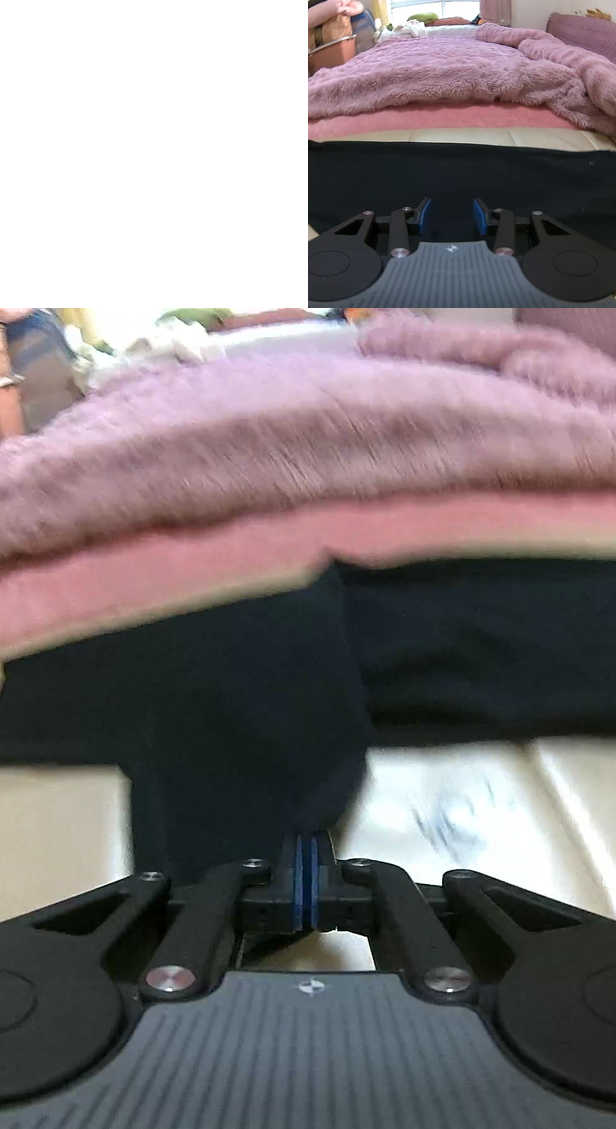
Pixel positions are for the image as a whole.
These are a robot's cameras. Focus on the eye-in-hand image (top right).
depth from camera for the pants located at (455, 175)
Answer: Roughly 0.241 meters.
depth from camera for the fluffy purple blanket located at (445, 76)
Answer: Roughly 0.379 meters.
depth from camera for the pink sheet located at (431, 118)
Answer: Roughly 0.376 meters.
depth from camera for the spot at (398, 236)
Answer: Roughly 0.065 meters.
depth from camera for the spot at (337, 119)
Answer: Roughly 0.381 meters.
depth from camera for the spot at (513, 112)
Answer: Roughly 0.394 meters.
